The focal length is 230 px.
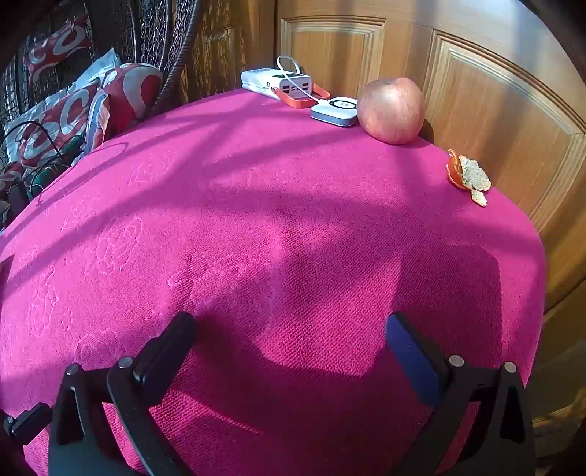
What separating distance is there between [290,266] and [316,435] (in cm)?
9.4

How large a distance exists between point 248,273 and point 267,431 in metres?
0.09

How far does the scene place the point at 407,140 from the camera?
21.7 cm

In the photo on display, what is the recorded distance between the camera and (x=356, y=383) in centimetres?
9.2

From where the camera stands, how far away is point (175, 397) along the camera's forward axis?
0.08 metres

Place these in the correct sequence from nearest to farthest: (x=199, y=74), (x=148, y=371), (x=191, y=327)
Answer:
(x=148, y=371), (x=191, y=327), (x=199, y=74)

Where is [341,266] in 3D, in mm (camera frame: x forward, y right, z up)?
(132, 30, -11)

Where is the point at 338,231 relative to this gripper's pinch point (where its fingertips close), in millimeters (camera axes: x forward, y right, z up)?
(19, 31, 47)

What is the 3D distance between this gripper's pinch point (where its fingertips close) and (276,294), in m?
0.02

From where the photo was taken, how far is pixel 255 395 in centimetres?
8.9

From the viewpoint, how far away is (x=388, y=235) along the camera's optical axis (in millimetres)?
146

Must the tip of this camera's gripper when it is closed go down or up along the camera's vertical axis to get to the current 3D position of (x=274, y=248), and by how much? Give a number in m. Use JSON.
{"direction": "up", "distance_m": 0.036}

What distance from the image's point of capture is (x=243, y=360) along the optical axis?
0.328ft

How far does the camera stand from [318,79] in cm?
33.0

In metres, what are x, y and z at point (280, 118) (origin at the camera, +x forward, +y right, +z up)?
(0.263, -0.013, 0.169)

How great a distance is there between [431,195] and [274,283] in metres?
0.16

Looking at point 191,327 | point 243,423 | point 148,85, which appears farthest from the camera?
point 148,85

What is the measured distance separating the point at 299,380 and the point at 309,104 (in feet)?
1.10

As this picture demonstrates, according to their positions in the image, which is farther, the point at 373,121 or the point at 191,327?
the point at 373,121

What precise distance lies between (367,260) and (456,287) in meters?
0.07

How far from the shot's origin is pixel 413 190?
0.580ft

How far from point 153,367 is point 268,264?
0.09 metres

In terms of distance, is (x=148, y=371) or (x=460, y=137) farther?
(x=460, y=137)

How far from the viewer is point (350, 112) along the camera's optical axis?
0.800 ft

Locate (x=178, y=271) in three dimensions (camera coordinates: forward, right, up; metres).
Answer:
(0.129, -0.071, -0.015)

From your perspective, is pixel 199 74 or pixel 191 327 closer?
pixel 191 327

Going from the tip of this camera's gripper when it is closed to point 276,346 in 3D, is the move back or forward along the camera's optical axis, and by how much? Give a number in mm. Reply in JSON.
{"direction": "back", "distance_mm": 25}
